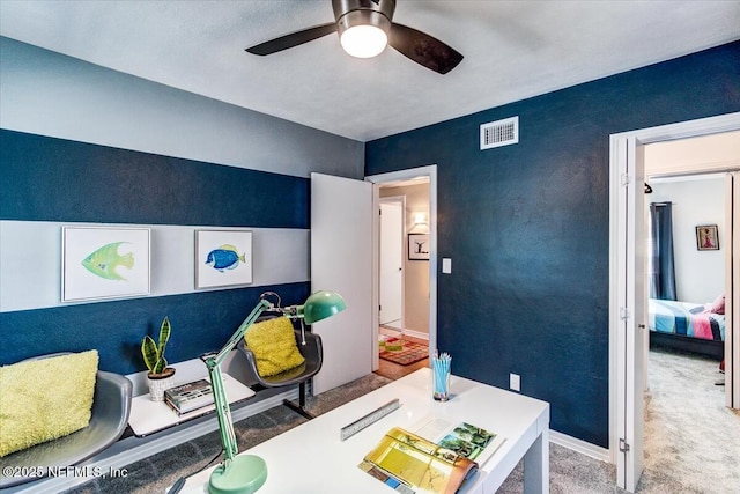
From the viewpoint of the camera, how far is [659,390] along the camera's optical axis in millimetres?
3459

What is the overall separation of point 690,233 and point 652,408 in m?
4.07

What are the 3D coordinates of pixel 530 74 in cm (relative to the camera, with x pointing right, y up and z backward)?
(106, 114, -235)

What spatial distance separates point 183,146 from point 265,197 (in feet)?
2.44

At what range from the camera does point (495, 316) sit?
114 inches

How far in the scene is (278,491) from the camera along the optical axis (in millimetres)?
1129

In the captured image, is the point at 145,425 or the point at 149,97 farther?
the point at 149,97

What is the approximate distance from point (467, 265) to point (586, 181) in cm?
110

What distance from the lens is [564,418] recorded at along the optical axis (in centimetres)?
255

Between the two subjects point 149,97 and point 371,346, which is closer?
point 149,97

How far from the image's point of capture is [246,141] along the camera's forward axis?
2.98 metres

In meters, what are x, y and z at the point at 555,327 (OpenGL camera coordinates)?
(1.36, -0.59, -2.60)

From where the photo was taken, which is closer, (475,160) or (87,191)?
(87,191)

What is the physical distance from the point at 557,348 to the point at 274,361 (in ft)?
7.05

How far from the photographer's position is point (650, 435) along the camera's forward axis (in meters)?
2.64

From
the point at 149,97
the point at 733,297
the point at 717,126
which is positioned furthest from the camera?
the point at 733,297

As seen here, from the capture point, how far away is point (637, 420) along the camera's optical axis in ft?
6.86

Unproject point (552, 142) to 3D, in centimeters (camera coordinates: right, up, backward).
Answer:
(134, 76, -260)

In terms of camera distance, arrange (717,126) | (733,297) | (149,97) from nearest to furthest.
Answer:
(717,126) → (149,97) → (733,297)

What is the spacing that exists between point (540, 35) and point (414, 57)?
2.60ft

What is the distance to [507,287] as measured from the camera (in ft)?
9.32

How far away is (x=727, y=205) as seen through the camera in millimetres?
3141

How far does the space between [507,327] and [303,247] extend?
1940 millimetres
